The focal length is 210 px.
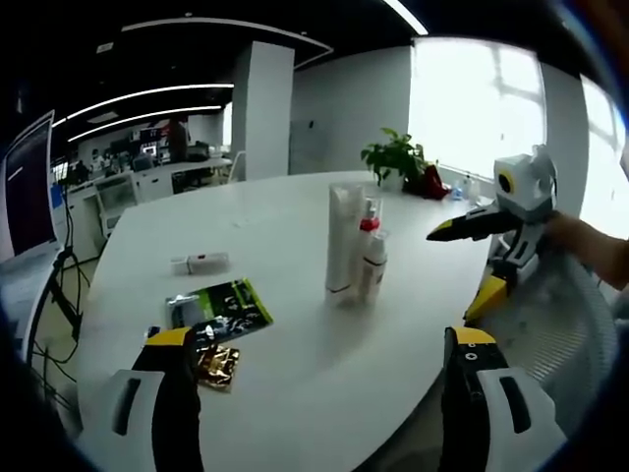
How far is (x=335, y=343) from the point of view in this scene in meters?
0.250

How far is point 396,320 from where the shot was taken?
0.944 ft

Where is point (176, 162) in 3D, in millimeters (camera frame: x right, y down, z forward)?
(-2379, -1229, 2714)

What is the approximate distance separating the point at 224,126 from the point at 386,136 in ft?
14.735

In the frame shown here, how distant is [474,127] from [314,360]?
260.1 cm

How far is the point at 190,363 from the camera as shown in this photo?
73mm

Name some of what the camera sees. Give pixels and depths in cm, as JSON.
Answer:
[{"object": "green packet", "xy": [222, 305], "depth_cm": 29.0}, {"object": "gold foil wrapper", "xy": [217, 366], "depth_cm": 19.5}]

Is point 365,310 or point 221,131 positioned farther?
point 221,131

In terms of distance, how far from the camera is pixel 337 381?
19.8cm

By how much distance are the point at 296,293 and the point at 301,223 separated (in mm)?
299

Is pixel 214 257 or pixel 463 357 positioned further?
pixel 214 257

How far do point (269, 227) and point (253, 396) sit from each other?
0.454 m

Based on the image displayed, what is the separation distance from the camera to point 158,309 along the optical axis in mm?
254

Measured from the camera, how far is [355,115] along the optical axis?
2597 mm

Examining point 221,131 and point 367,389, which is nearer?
point 367,389

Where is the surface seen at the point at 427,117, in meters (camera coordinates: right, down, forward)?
(1.290, -1.429, 1.963)

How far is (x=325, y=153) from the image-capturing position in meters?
3.152

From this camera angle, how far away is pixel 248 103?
225.8cm
